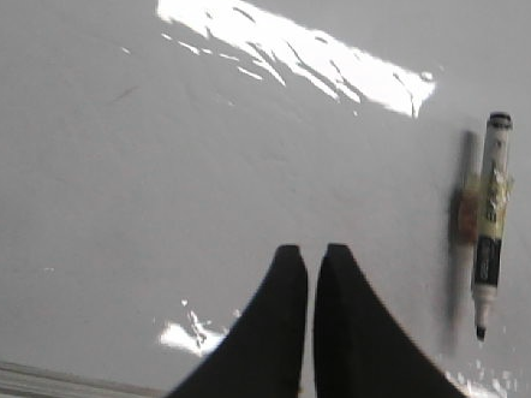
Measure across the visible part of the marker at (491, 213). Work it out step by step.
Real size: about 13.1 cm
Endpoints: (480, 339), (501, 113)
Size in pixels = sqrt((501 - 480)^2 + (339 - 113)^2) = 227 px
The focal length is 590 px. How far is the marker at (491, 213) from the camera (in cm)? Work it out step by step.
Distance = focal length * real size / size in pixels = 590 * 13.1 / 227 = 34.0 cm
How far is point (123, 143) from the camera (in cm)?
28.4
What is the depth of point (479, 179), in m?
0.369
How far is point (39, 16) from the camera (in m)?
0.278
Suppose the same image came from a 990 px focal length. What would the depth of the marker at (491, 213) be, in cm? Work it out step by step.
Distance = focal length * real size / size in pixels = 990 * 13.1 / 227 = 57.1 cm
